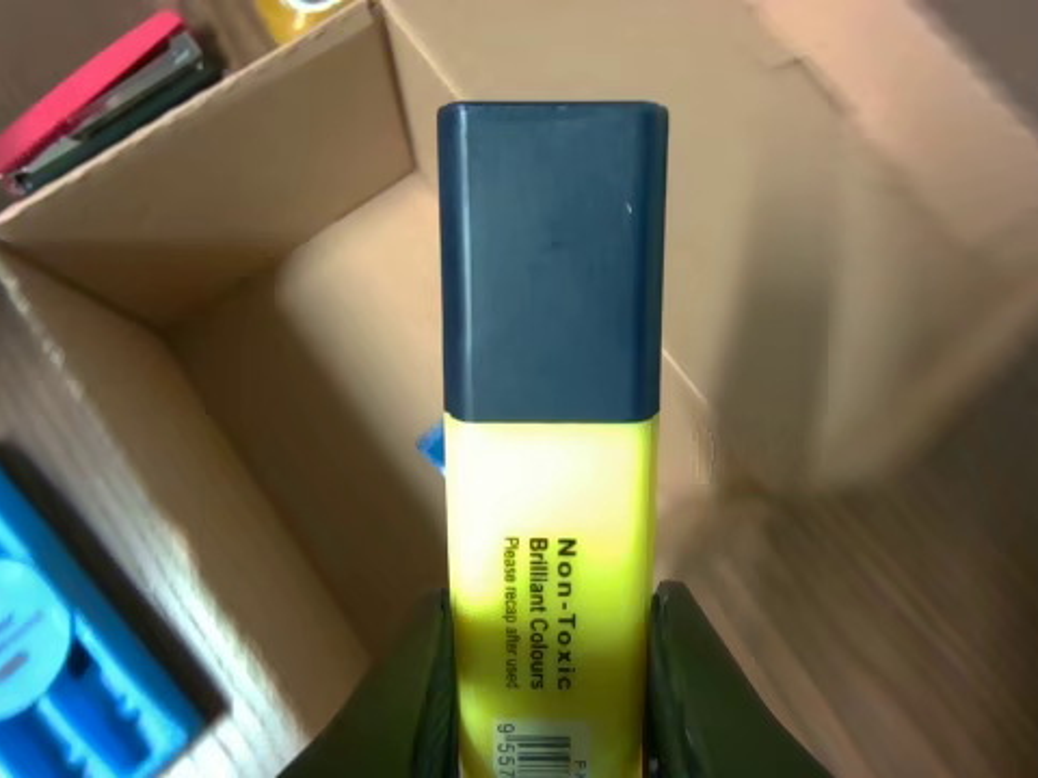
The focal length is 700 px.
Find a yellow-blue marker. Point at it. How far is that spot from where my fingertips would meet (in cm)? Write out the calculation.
Where the fingertips would meet: pixel (543, 643), depth ~ 9.5 cm
Yellow-blue marker: pixel (554, 165), depth ~ 7.0 cm
Ahead = object depth - fingertip depth = 7.0 - 9.5 = -2.5 cm
Right of the fingertips ~ 0.1 cm
Down from the fingertips ~ -5.7 cm
Straight-line distance = sqrt(ahead**2 + right**2 + down**2) = sqrt((-2.5)**2 + 0.1**2 + (-5.7)**2) = 6.2 cm
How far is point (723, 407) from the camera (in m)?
0.189
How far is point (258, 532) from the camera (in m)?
0.241
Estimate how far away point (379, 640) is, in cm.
26.4
